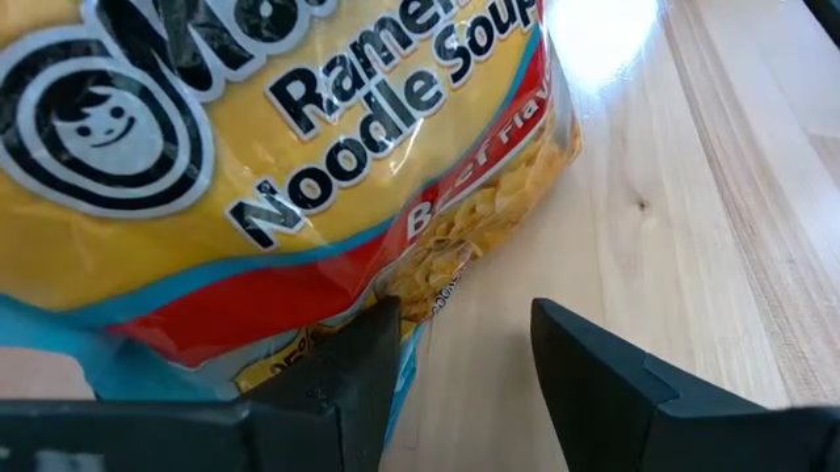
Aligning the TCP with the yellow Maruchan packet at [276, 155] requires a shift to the left.
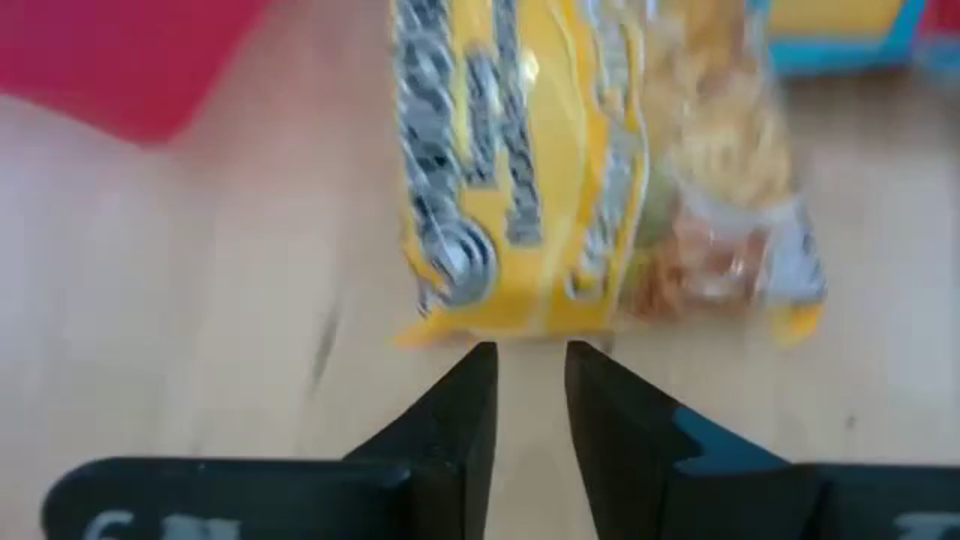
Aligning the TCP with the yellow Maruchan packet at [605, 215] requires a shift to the right.
